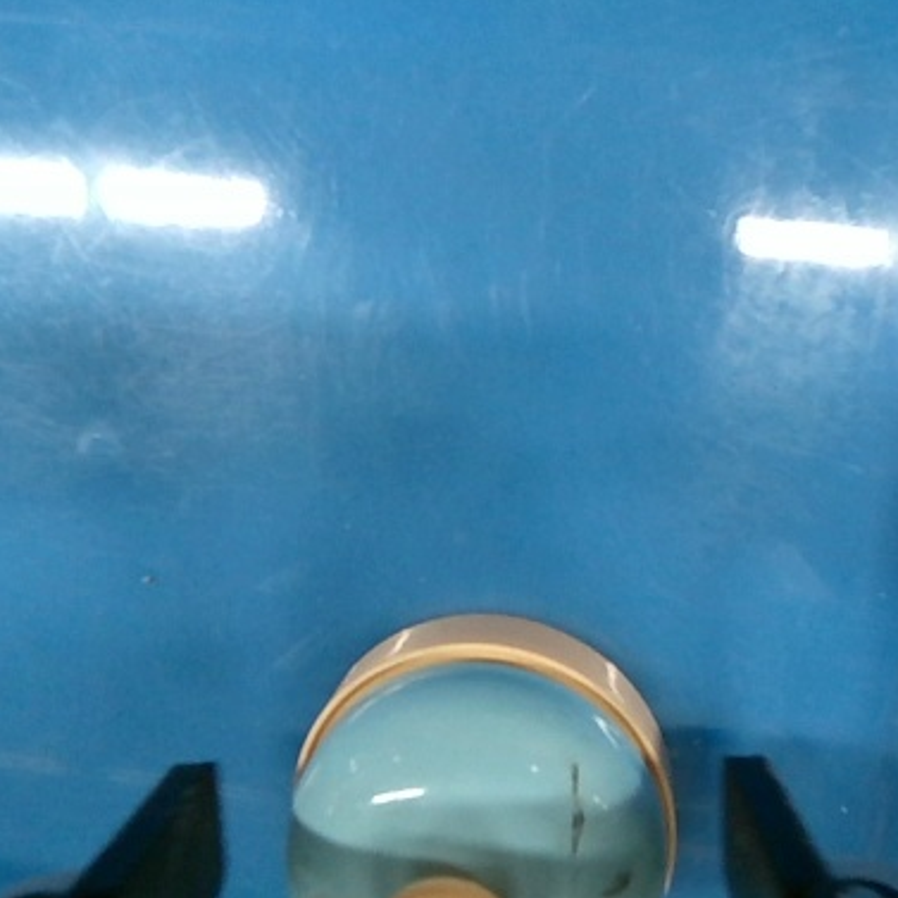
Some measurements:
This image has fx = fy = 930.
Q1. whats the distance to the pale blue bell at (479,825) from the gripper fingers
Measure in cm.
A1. I'd put it at 3.8 cm.

